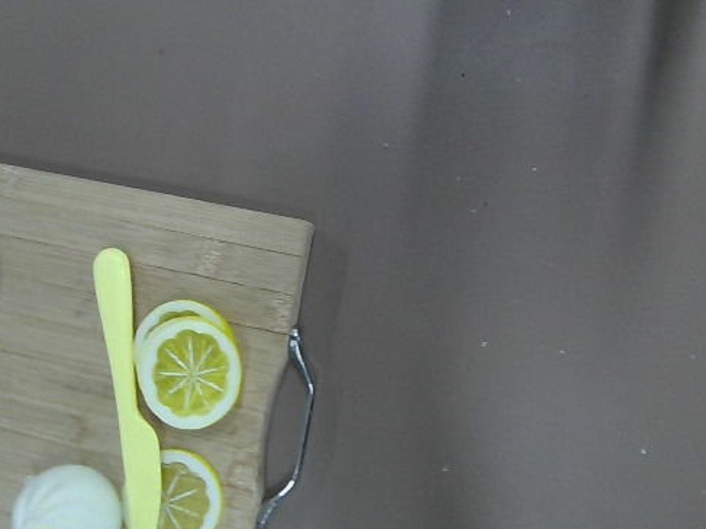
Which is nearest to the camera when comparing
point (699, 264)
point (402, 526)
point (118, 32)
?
point (699, 264)

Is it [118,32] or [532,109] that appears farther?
[118,32]

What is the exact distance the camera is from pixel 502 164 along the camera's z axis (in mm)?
377

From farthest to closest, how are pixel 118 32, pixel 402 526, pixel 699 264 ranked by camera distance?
pixel 118 32, pixel 402 526, pixel 699 264

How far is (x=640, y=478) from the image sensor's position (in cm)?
36.1

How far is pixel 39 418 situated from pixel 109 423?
0.043 m

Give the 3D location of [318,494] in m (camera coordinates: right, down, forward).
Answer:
(-0.020, 0.133, 0.391)

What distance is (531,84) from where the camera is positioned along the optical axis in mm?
375

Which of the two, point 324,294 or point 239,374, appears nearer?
point 239,374

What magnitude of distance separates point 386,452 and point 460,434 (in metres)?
0.044

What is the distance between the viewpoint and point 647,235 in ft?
1.189

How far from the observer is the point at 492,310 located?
1.234ft

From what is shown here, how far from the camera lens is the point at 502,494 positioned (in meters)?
0.373

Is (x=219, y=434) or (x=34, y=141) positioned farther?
(x=34, y=141)

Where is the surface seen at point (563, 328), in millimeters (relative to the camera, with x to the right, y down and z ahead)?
(117, 36, 369)

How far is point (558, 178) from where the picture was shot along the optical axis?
371 mm

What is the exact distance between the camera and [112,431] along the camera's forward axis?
0.394 metres

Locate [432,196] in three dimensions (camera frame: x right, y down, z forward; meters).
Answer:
(0.046, -0.039, 0.383)

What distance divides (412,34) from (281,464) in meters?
0.262

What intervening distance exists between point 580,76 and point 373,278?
6.47 inches

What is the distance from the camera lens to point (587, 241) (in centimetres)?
36.8

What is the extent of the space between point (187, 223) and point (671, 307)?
0.275m

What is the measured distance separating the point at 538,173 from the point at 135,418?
26.5 cm
